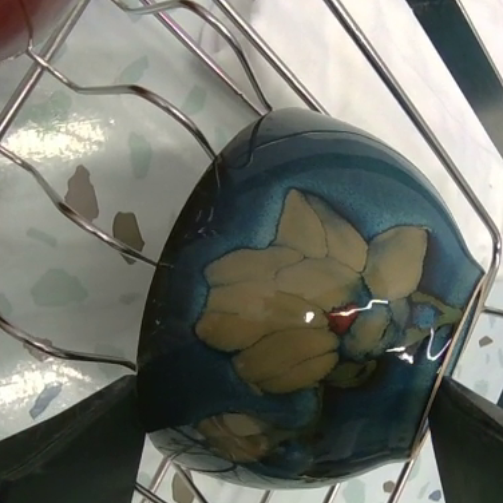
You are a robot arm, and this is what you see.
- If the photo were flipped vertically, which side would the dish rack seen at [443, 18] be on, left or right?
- right
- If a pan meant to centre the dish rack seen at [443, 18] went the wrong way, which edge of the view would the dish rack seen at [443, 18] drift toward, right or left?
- right
